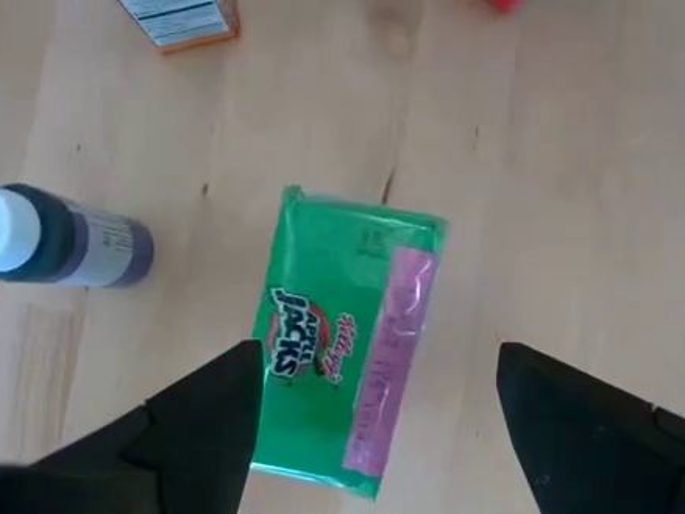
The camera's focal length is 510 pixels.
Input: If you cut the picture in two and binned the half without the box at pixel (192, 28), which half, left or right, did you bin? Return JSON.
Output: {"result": "right"}
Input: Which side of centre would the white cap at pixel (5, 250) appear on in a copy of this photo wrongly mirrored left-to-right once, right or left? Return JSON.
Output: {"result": "right"}
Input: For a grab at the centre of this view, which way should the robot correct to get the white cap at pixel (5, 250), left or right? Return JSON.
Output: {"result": "left"}
